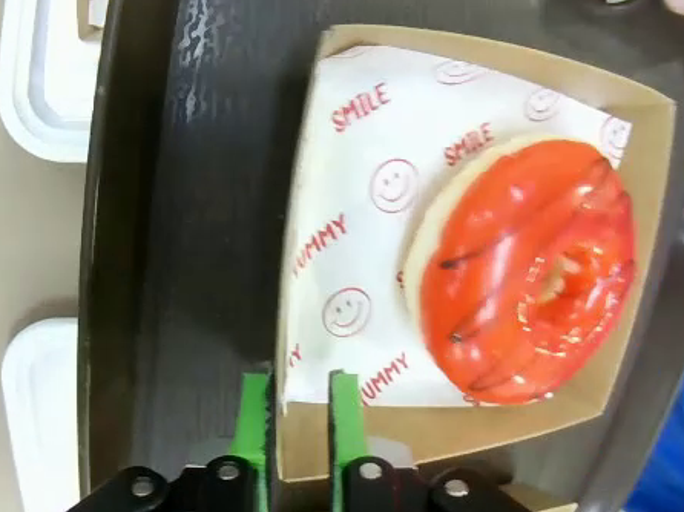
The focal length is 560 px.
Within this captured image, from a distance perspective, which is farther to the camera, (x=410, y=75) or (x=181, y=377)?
(x=181, y=377)

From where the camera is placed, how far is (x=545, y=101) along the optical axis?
164 mm

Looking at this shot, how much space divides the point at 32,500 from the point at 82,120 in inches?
11.52

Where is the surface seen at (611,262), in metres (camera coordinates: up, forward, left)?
(-0.002, 0.165, -0.087)

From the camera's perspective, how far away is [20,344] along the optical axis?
32.1 centimetres

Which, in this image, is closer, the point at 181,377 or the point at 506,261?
the point at 506,261

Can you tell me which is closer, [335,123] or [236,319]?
[335,123]

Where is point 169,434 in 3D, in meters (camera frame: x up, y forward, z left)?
(-0.059, 0.168, 0.056)

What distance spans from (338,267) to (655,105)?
12.7 centimetres

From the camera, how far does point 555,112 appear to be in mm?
167

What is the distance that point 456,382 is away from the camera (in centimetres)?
16.6

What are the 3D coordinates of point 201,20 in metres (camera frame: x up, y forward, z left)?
(0.064, 0.137, 0.037)

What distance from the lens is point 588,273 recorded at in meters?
0.163

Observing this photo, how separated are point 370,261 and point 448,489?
0.077 metres

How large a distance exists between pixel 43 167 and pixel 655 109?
13.32 inches

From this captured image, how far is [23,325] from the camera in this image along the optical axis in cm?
34.3

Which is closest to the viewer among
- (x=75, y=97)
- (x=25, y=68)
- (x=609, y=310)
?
(x=609, y=310)

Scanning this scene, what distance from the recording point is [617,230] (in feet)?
0.537

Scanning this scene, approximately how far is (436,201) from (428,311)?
3.2 centimetres

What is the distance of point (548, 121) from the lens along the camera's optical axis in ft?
0.548

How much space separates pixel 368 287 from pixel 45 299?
28.0cm

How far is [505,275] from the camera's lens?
151mm

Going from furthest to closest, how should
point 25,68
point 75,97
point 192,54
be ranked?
1. point 75,97
2. point 25,68
3. point 192,54
